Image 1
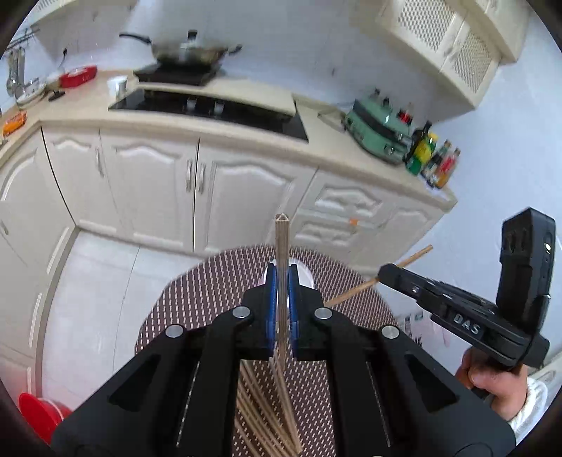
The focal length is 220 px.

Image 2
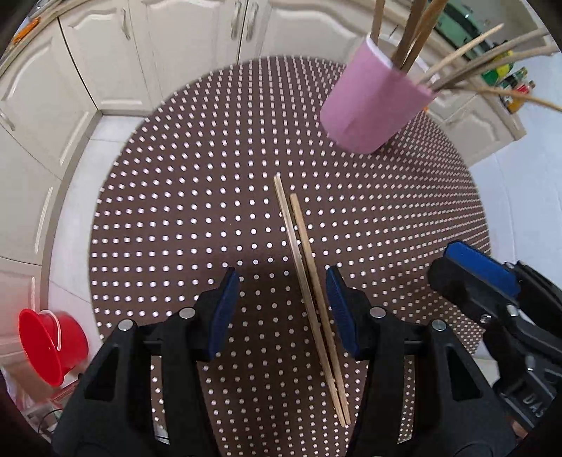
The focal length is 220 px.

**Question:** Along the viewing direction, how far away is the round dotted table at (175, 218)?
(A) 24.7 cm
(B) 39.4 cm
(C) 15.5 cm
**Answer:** C

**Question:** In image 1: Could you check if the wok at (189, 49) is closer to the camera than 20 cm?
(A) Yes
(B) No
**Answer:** B

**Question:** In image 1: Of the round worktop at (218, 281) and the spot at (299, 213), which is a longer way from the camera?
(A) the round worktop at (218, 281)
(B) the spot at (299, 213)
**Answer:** B

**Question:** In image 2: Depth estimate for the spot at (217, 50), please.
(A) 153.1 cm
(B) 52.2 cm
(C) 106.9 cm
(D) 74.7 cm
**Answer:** B

